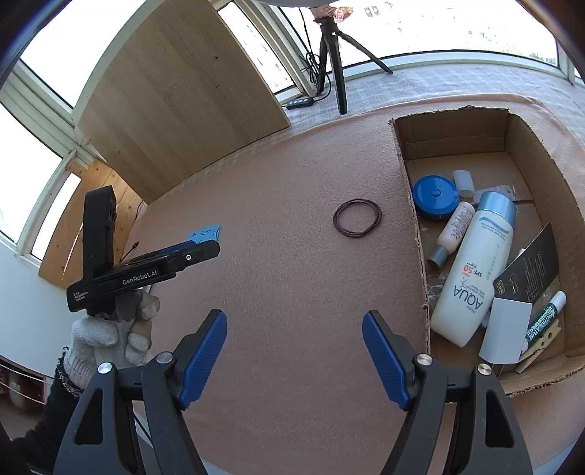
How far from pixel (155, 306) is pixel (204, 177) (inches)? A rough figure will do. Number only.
14
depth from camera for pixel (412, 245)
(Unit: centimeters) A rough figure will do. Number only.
20
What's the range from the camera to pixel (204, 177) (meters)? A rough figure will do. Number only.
0.48
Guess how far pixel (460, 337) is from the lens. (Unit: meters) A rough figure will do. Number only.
0.12
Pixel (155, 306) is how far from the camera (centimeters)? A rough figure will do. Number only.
21
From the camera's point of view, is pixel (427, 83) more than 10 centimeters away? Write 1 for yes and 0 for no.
1
